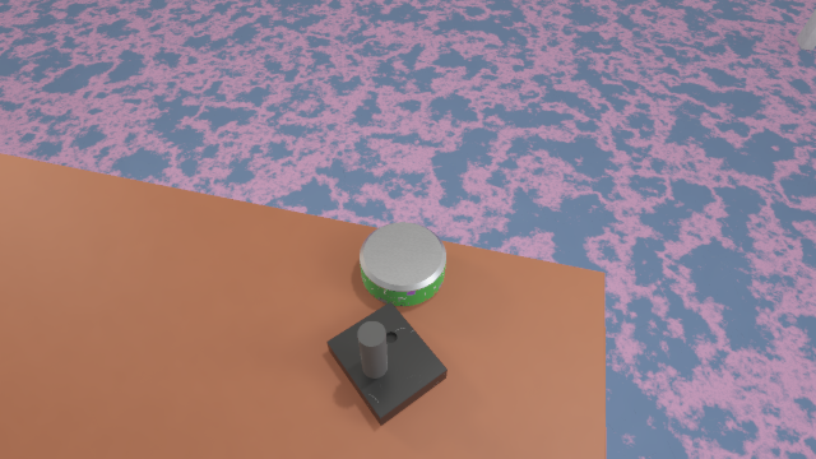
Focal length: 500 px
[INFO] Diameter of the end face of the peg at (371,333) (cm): 2.2 centimeters
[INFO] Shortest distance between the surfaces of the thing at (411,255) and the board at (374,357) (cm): 0.4 centimeters
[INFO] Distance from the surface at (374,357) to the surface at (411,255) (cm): 12.3 centimeters
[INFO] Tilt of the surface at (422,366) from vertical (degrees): 90 deg
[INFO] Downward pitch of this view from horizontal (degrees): 50 deg
